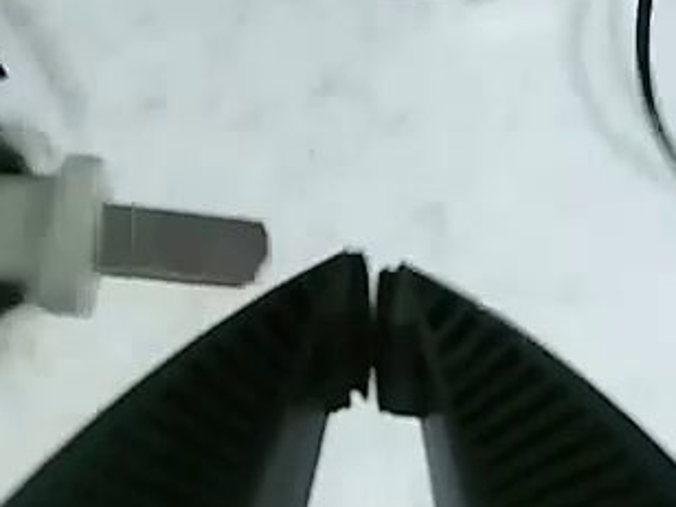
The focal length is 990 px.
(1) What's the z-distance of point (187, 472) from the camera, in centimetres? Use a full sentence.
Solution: Looking through the camera, point (187, 472) is about 9.8 cm away.
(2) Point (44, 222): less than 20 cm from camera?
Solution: Yes.
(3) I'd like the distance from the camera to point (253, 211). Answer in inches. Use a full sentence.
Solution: From where the picture was taken, point (253, 211) is about 11.3 in away.
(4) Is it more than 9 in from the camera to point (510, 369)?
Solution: No.
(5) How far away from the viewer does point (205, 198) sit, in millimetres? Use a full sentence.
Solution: The camera is separated from point (205, 198) by 283 mm.
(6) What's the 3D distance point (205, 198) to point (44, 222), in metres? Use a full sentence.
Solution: Going straight from point (205, 198) to point (44, 222) covers 0.185 m.
